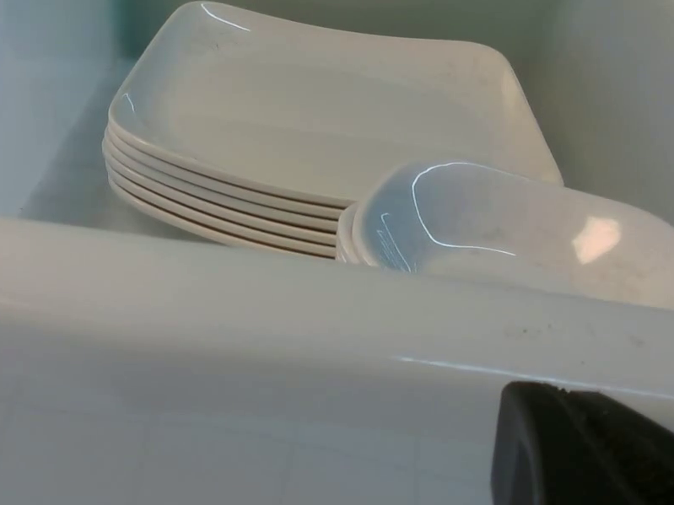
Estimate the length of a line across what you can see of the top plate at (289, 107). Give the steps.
Physical size ≈ 23.2 cm
Edges: (125, 81), (546, 146)
Size in pixels = sqrt((546 - 125)^2 + (146 - 81)^2) = 426 px
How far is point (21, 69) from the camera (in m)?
0.395
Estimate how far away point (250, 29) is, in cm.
53.7
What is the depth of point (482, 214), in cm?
31.1
